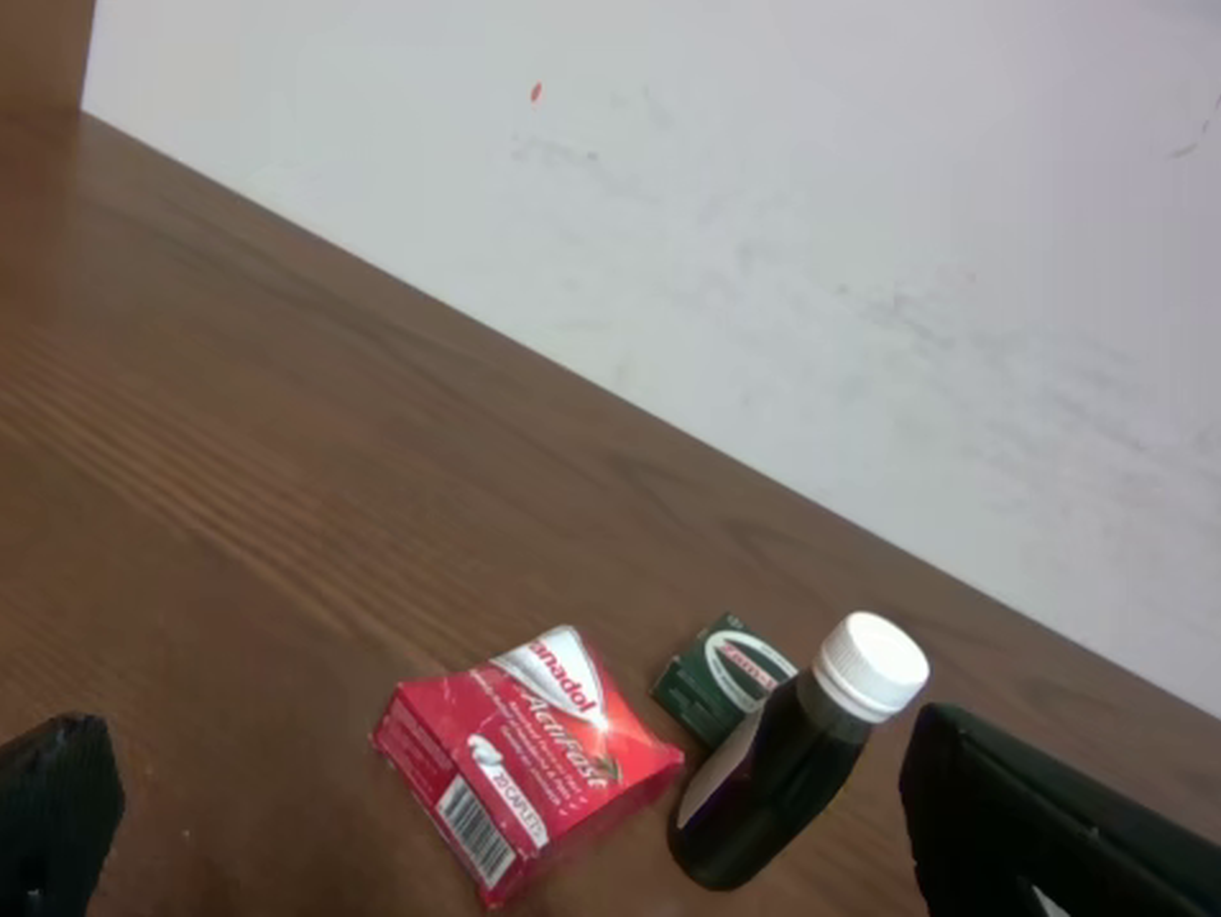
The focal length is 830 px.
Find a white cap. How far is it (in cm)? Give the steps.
Position in the image: (869, 665)
Endpoints: (837, 704), (901, 631)
Size in the image = √((901 − 837)² + (704 − 631)²) = 97 px
True size ≈ 3.2 cm
Depth = focal length × true size ÷ size in the image = 830 × 3.2 ÷ 97 = 27.4 cm
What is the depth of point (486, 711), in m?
0.278
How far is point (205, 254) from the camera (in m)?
0.574
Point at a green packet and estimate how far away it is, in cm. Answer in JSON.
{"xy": [721, 675], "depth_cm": 35.9}
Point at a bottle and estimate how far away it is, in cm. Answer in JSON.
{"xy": [772, 775], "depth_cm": 27.5}
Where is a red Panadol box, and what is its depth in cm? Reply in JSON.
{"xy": [517, 742], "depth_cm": 27.2}
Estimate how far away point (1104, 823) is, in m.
0.066
